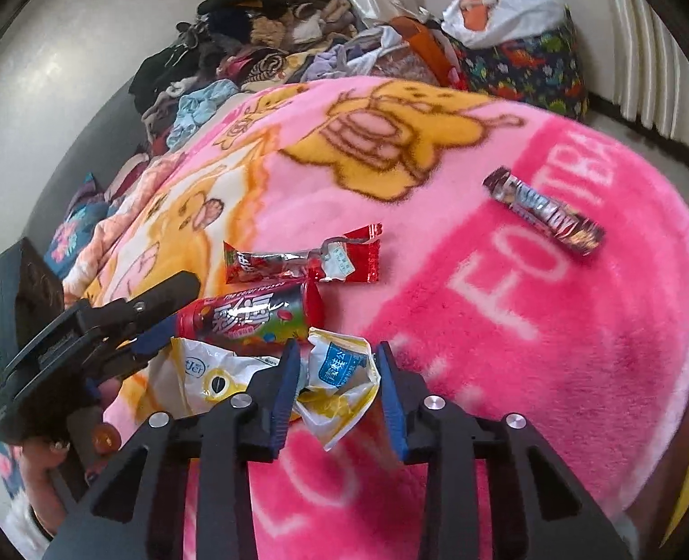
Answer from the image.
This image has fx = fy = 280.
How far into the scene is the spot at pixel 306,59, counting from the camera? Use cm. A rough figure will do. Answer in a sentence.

The camera is separated from the spot at pixel 306,59 by 113 cm.

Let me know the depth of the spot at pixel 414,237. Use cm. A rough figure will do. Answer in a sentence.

From the lens, the spot at pixel 414,237 is about 15 cm away.

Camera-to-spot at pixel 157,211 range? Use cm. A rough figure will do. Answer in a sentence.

Along the camera's viewing axis, the spot at pixel 157,211 is 43 cm out.

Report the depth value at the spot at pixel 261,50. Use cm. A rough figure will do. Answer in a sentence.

By my estimate, the spot at pixel 261,50 is 105 cm from the camera.

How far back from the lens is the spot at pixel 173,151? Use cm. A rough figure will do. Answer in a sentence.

The spot at pixel 173,151 has a depth from the camera of 86 cm.

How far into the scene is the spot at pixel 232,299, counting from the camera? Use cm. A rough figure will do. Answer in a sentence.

Measured from the camera, the spot at pixel 232,299 is 15 cm away.

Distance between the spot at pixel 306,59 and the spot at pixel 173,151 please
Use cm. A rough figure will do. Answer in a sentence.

The vector from the spot at pixel 306,59 to the spot at pixel 173,151 has a length of 86 cm.

